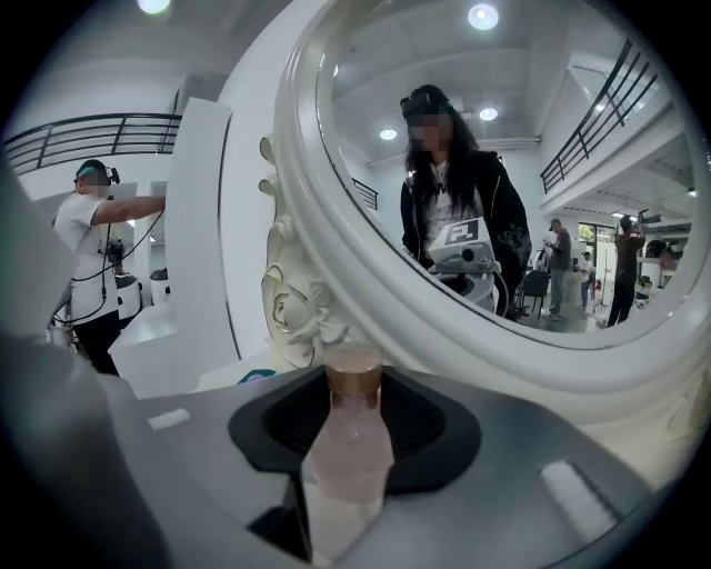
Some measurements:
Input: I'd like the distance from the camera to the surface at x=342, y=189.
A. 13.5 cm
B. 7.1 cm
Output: A
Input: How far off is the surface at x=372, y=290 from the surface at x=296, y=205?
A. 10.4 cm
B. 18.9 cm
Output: A
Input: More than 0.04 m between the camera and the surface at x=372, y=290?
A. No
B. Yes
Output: B
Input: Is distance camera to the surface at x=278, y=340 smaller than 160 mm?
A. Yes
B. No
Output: B
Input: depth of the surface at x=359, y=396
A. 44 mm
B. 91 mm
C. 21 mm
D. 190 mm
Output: B
